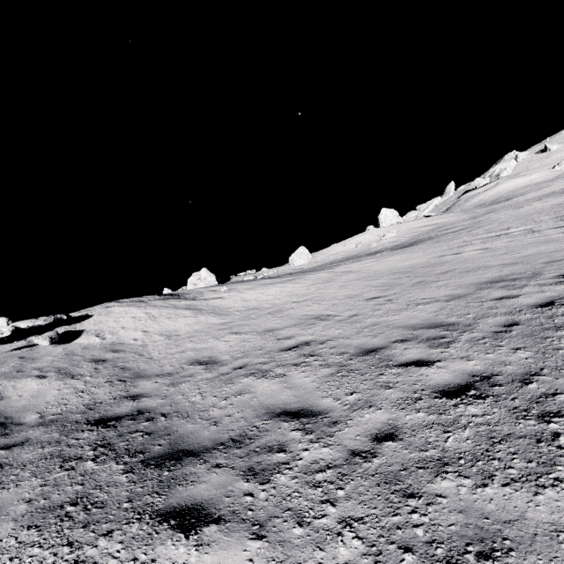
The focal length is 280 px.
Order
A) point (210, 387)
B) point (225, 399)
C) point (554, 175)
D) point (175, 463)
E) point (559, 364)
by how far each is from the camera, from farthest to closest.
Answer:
point (554, 175)
point (210, 387)
point (225, 399)
point (559, 364)
point (175, 463)

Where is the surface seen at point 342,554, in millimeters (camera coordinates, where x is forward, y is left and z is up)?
(2266, -485, -2191)

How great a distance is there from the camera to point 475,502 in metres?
2.39

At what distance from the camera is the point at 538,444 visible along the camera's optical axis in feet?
9.16

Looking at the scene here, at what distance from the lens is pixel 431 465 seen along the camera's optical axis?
2.89 metres

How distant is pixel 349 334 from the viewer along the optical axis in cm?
751

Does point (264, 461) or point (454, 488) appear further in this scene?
point (264, 461)

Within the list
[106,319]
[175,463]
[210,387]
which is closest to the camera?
[175,463]

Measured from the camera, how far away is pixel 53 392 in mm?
6680

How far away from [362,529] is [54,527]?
3.09m

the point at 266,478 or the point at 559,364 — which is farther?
the point at 559,364

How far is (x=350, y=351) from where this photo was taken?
20.8ft

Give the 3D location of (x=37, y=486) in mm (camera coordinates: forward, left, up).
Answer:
(3590, 3113, -2597)

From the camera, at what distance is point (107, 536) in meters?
2.71

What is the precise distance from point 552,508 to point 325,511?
1.80 metres

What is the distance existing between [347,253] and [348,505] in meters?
34.2

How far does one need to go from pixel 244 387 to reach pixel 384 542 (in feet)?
12.5

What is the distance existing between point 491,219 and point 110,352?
32.5m

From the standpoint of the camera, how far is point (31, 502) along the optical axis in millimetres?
3297

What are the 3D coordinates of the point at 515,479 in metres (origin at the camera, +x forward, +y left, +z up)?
(2.50, -2.06, -1.75)

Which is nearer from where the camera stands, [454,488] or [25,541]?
[454,488]

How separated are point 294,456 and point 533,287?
791 cm

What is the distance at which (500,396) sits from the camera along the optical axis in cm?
368
